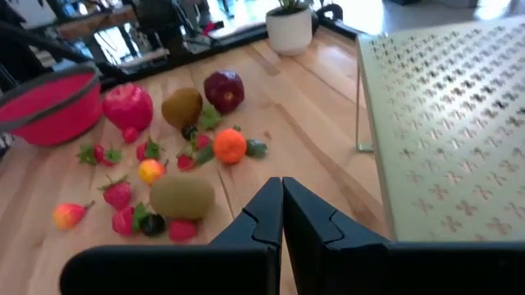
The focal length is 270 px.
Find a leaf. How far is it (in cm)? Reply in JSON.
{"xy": [257, 147], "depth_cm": 35.9}
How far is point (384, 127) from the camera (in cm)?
15.8
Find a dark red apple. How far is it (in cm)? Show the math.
Pixel: (223, 83)
Edges: (210, 75), (239, 103)
Apparent size = sqrt((239 - 210)**2 + (103 - 75)**2) = 40 px
True size ~ 6.5 cm
Distance = focal length * true size / apparent size = 270 * 6.5 / 40 = 43.9 cm
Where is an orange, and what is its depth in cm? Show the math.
Pixel: (230, 146)
Edges: (217, 134), (241, 158)
Apparent size = sqrt((241 - 217)**2 + (158 - 134)**2) = 34 px
True size ~ 4.3 cm
Distance = focal length * true size / apparent size = 270 * 4.3 / 34 = 34.1 cm
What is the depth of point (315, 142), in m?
0.356
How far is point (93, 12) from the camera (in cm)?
152.8
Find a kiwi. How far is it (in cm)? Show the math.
Pixel: (181, 192)
Edges: (150, 195), (214, 199)
Apparent size = sqrt((214 - 150)**2 + (199 - 195)**2) = 64 px
True size ~ 6.9 cm
Distance = focal length * true size / apparent size = 270 * 6.9 / 64 = 29.1 cm
